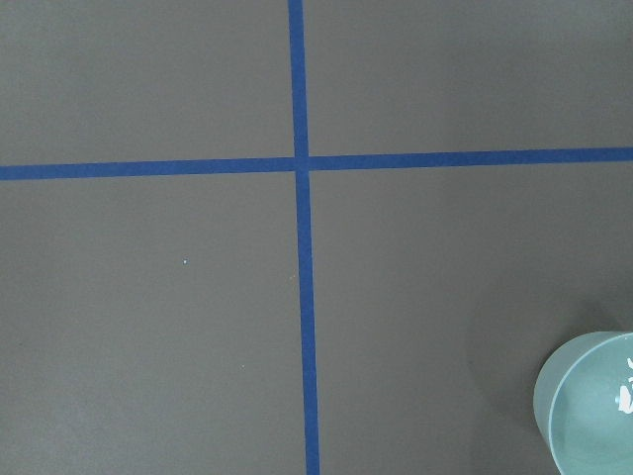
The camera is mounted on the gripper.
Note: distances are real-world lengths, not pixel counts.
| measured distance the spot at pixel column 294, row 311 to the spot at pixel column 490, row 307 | 0.144 m |
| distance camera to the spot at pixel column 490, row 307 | 0.338 m |
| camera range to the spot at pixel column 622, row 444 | 0.343 m |
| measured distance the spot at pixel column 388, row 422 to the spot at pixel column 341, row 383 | 0.045 m |
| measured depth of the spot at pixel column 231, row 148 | 0.328 m |
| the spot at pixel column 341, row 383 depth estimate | 0.339 m |
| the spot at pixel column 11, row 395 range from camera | 0.335 m |
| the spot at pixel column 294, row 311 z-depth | 0.335 m |
